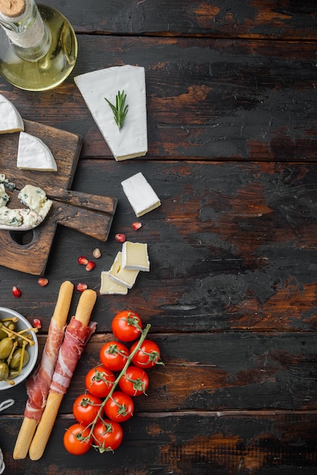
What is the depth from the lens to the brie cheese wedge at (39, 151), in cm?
73.0
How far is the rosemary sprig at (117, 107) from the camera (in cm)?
74.5
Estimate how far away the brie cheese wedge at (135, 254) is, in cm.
74.5
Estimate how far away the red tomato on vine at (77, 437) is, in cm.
71.7
